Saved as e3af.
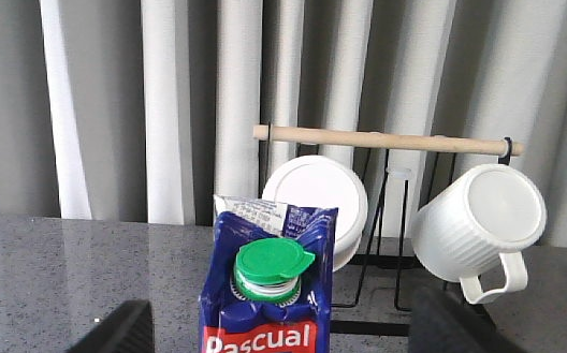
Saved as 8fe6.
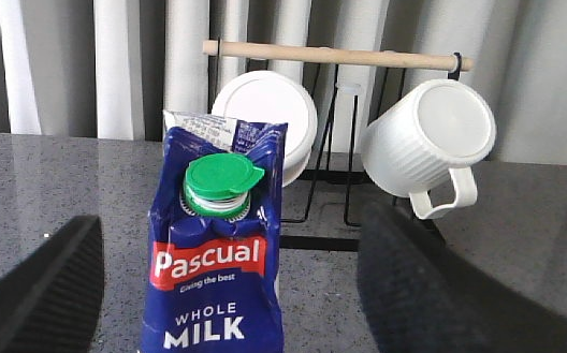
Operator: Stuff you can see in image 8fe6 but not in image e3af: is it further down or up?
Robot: down
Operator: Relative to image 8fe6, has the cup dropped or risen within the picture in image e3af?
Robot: dropped
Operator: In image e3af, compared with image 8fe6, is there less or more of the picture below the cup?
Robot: less
